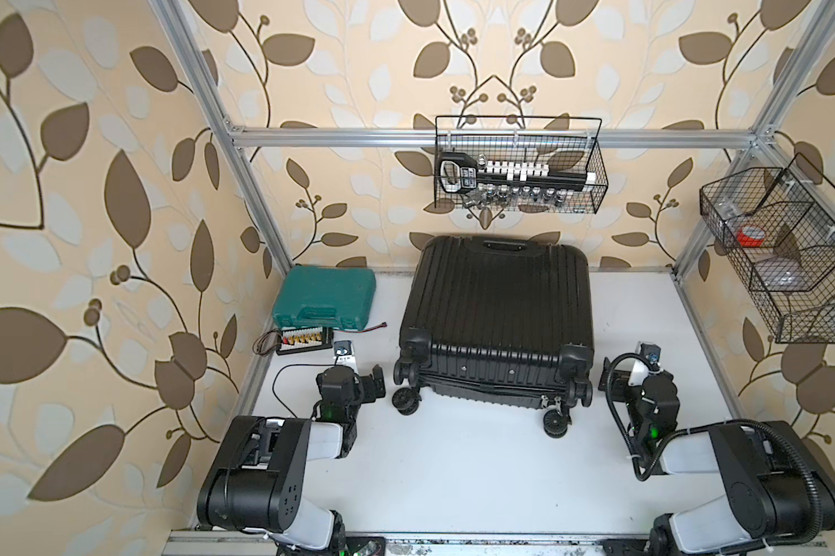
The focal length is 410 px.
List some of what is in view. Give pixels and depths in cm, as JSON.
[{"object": "small box of brass bits", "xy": [292, 340], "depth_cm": 105.7}, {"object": "green plastic tool case", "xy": [306, 296], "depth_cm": 113.4}]
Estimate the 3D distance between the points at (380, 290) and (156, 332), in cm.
56.5
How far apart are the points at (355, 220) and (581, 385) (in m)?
0.744
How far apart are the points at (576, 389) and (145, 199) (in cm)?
85.6
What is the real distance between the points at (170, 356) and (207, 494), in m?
0.453
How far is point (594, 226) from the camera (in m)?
1.154
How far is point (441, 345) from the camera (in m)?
0.807
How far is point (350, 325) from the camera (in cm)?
107.7
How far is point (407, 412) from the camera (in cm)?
93.4
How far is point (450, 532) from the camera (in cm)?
79.4
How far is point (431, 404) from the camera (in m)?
0.961
